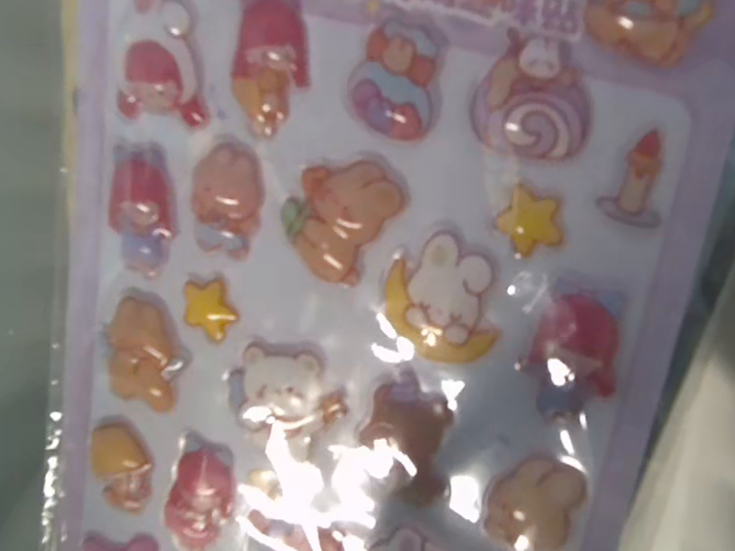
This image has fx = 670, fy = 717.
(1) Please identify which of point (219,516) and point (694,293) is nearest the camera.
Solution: Point (694,293) is closer to the camera.
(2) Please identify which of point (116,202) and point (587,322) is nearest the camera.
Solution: Point (587,322) is closer to the camera.
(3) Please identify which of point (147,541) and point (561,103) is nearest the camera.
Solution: Point (561,103) is closer to the camera.
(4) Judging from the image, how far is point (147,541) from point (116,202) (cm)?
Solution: Roughly 5.4 centimetres in a straight line.
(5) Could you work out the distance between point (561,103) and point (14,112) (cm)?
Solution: About 10.7 centimetres, straight-line.
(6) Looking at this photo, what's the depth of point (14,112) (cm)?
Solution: The camera is 13.8 centimetres from point (14,112).
